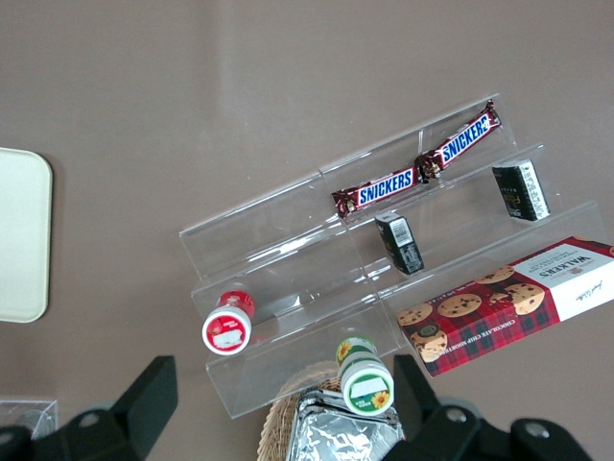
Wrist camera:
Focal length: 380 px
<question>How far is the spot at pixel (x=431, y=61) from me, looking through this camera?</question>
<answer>22.0 in</answer>
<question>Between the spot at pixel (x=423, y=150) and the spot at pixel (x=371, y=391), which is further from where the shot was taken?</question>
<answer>the spot at pixel (x=423, y=150)</answer>
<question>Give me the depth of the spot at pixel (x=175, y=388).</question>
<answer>5.7 in</answer>
